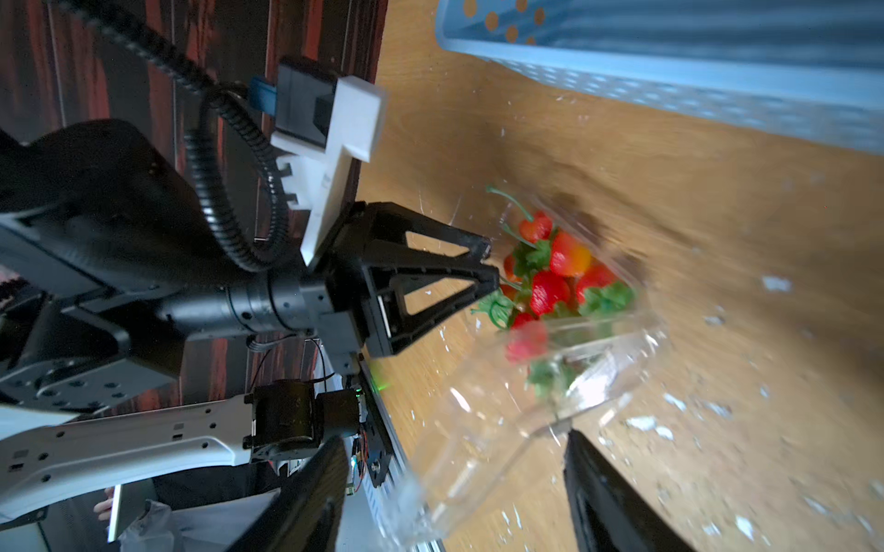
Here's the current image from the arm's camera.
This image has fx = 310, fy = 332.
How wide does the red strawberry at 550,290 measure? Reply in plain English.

About 0.020 m, judging by the image.

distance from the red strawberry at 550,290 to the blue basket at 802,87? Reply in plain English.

Just about 0.121 m.

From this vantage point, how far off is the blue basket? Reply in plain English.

It's 0.059 m away.

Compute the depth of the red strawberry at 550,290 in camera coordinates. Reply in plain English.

Roughly 0.172 m.

